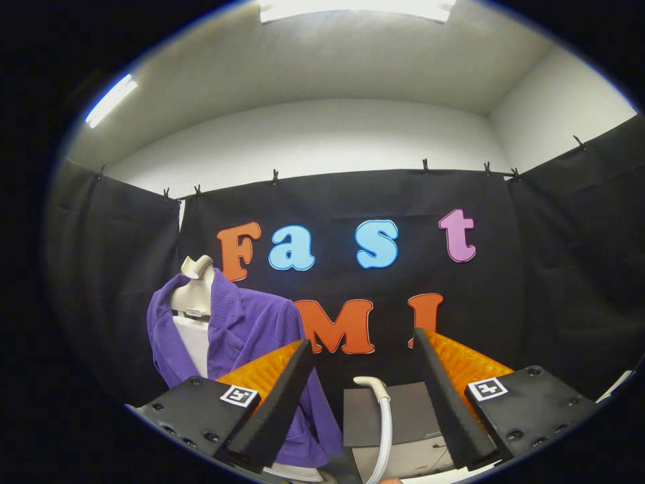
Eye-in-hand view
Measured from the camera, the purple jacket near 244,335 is 34.5cm away.
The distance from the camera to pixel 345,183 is 107.1cm.
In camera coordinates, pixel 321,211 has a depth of 105.5cm.
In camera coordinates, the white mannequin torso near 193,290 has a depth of 40.6cm.
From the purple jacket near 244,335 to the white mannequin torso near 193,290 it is 16.7cm.
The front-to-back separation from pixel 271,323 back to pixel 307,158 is 118.1cm.
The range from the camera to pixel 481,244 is 85.7cm.
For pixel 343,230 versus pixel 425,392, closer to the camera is pixel 425,392.
